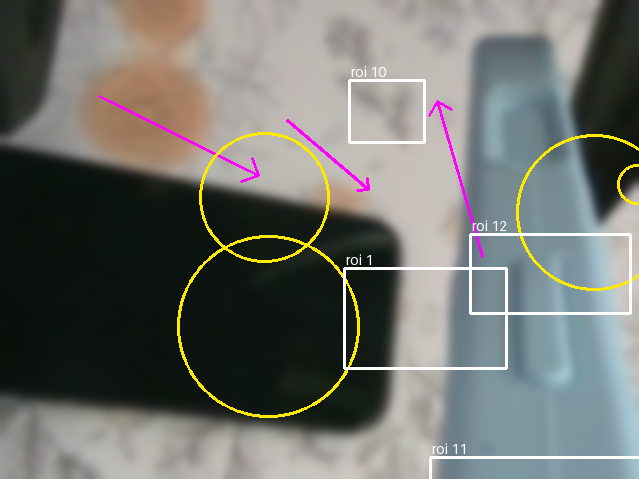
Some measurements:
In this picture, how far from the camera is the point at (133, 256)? 295 mm.
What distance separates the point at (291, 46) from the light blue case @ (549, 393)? 286 mm.
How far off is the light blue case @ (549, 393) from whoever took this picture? 66 mm.
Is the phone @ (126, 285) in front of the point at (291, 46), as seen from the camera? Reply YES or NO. YES.
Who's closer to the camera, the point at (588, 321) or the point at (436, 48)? The point at (588, 321).
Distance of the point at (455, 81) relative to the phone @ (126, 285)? 141 mm.
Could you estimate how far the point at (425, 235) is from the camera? 326 mm.
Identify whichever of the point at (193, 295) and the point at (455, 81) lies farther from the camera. The point at (455, 81).
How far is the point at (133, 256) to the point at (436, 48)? 138 mm.
